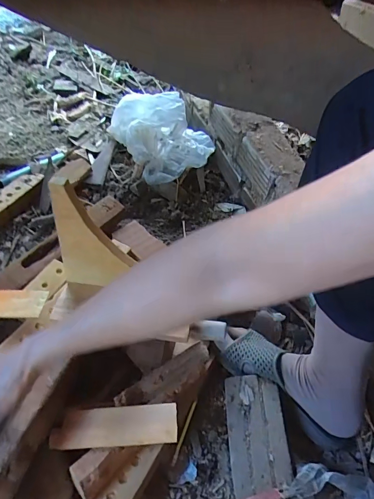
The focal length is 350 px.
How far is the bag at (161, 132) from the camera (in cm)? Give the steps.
Endpoints: (125, 95), (181, 174)
Real size ≈ 24.1 cm
Apparent size = √((181 - 125)² + (174 - 95)²) = 97 px
Distance = focal length · real size / apparent size = 350 · 24.1 / 97 = 87.0 cm
